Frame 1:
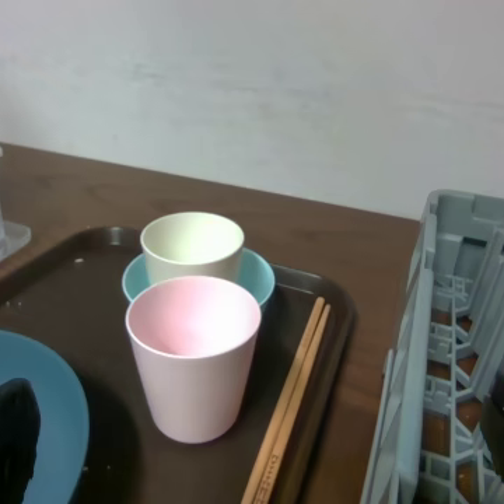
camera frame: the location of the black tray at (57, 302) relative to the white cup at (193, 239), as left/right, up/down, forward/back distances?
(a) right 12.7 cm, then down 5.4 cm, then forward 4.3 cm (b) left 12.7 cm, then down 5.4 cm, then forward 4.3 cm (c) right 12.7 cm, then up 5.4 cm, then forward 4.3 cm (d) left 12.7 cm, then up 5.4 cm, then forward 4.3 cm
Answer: (b)
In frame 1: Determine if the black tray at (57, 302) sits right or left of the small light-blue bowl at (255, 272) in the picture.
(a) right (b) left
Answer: (b)
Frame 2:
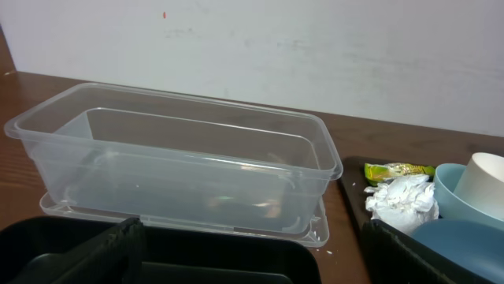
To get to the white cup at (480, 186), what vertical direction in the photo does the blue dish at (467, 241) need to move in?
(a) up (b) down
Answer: (a)
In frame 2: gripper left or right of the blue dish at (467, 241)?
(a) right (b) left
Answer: (b)
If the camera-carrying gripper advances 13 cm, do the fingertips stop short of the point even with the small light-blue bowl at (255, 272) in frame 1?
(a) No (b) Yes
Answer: (b)
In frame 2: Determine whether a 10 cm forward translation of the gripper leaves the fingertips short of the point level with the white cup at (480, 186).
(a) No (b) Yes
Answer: (b)
